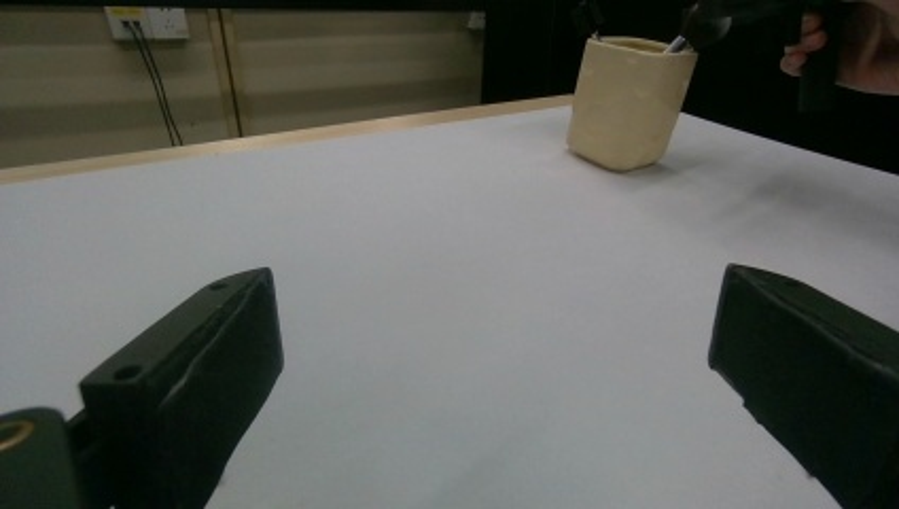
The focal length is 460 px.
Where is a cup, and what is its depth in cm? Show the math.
Pixel: (635, 77)
Endpoints: (574, 91), (677, 116)
Span in the image = sqrt((677 - 574)**2 + (116 - 91)**2) = 106 px
Physical span ~ 9.8 cm
Depth = focal length * physical span / span in the image = 460 * 9.8 / 106 = 42.5 cm
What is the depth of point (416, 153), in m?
0.444
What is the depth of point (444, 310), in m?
0.254
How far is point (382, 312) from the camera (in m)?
0.249
